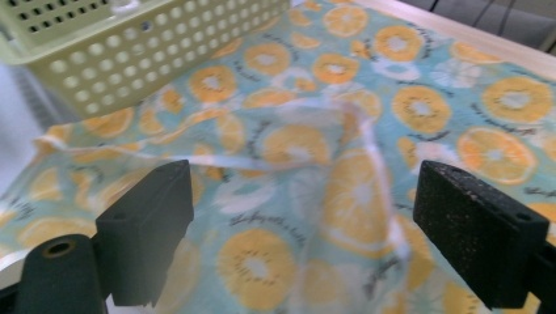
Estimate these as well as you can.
distance camera the cloth at (308, 151)
Use a full sentence. -> From where the picture was taken, the cloth at (308, 151) is about 23.3 centimeters away.
How much distance lies between the cloth at (308, 151) and point (110, 258), point to point? Use a full sentence. -> The estimated distance from point (110, 258) to the cloth at (308, 151) is 18.3 centimeters.
Which is the far one, point (358, 177) or point (110, 258)? Use a full sentence. -> Between point (358, 177) and point (110, 258), the more distant from the lens is point (358, 177).
From the camera, how far is point (293, 253)? Use a full sentence. -> The camera is separated from point (293, 253) by 17.4 centimeters.
Given 20 centimeters, is point (450, 216) nearer the camera than that? -> yes
camera distance: point (59, 20) less than point (264, 280)? -> no
